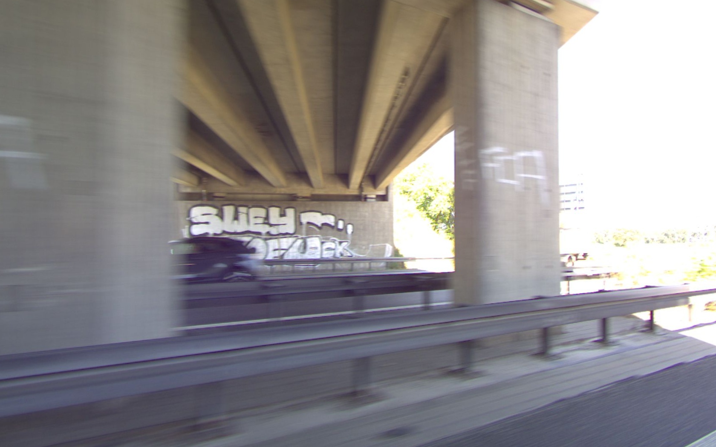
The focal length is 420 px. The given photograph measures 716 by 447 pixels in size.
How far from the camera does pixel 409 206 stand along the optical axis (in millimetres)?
40852

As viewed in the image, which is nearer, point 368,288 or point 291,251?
point 368,288

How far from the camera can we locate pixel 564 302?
4.84 m

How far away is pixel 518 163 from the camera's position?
590cm

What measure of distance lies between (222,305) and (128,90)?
305 centimetres

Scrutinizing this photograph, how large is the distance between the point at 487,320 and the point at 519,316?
0.44 m

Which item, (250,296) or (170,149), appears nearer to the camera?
(170,149)

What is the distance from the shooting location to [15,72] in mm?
2914

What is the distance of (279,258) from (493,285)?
889cm

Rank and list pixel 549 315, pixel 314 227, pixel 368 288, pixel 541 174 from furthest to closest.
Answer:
pixel 314 227
pixel 368 288
pixel 541 174
pixel 549 315

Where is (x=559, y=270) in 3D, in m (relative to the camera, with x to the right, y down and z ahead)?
(3.02, 0.68, 6.40)

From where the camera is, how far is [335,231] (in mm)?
29072

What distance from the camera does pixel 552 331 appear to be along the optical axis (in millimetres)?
6157

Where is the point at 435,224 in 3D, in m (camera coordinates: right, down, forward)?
(8.68, 0.13, 47.66)

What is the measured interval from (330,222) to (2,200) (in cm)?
2598

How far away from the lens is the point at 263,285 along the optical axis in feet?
19.0

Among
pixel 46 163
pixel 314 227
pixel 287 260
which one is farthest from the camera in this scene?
pixel 314 227

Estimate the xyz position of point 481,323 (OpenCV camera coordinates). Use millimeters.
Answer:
(1193, 931, 4093)

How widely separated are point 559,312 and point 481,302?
0.90 m

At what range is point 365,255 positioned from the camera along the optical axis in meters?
26.5

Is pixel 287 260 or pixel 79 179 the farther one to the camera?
pixel 287 260

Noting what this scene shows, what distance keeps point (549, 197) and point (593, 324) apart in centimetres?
218

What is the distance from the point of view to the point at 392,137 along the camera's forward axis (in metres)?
20.9
